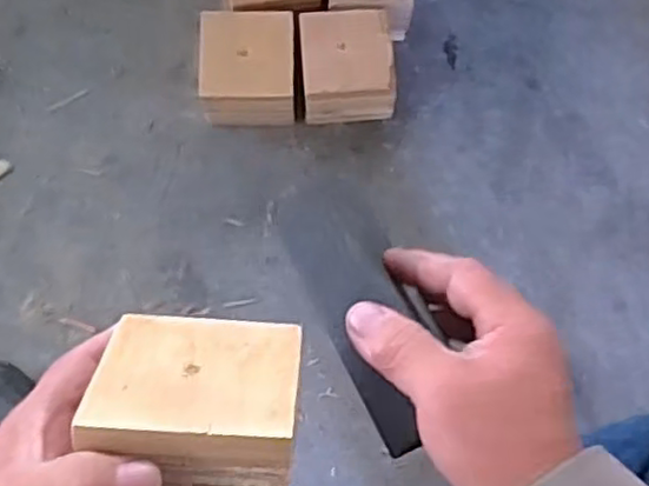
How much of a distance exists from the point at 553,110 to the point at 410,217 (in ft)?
0.655

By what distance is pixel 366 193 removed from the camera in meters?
0.825

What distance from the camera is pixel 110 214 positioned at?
823 millimetres

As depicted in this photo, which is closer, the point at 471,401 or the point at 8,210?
the point at 471,401

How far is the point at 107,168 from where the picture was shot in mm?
835

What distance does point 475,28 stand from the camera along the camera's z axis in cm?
87.3

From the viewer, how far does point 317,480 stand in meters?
0.751

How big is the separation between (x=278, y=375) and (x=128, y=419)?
0.068m

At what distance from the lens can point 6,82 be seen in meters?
0.862

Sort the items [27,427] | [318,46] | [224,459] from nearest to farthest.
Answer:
1. [224,459]
2. [27,427]
3. [318,46]

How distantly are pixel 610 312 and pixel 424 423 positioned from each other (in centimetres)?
53.4

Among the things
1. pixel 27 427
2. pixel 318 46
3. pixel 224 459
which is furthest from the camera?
pixel 318 46

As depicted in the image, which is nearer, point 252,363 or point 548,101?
point 252,363

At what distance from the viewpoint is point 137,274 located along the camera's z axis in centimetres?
80.7

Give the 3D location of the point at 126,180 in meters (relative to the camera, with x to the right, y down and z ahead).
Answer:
(-0.207, -0.065, 0.829)

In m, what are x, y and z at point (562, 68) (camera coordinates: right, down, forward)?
(0.260, -0.190, 0.858)

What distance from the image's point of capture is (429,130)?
0.840 metres

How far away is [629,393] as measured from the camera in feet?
2.580

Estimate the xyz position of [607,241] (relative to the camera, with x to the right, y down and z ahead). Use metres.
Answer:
(0.299, -0.001, 0.820)

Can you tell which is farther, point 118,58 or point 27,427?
point 118,58

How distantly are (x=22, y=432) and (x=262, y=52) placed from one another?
52.2cm

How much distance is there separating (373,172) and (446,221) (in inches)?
3.74

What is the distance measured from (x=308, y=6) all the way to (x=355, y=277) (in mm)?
484
